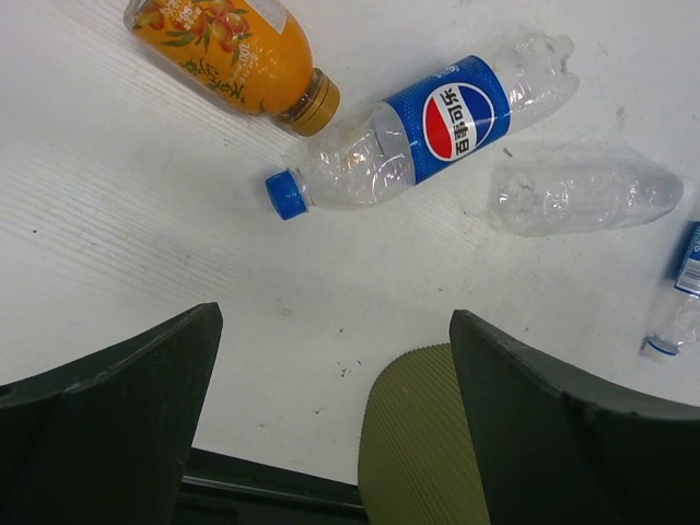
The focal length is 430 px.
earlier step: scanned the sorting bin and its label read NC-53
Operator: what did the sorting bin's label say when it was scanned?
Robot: the bin's label read NC-53.
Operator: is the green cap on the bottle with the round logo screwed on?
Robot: the cap on that bottle is actually blue, not green, and it's on the bottle.
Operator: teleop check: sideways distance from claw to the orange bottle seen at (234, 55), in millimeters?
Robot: 54 mm left.
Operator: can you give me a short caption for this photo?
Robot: a gripper hovers over several plastic bottles lying on their sides.
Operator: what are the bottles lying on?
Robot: on a white surface
